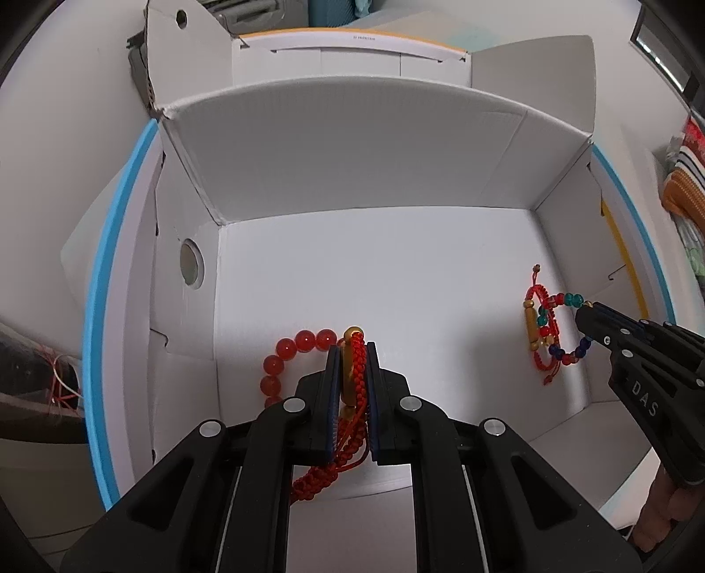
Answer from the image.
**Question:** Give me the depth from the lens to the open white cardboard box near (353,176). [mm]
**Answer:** 187 mm.

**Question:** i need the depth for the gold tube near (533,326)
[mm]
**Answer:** 191 mm.

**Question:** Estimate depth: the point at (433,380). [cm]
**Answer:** 17.7 cm.

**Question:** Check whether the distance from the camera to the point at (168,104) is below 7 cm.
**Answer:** No.

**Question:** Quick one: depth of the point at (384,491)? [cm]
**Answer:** 14.7 cm.

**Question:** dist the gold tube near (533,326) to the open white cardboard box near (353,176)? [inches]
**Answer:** 7.5 in.

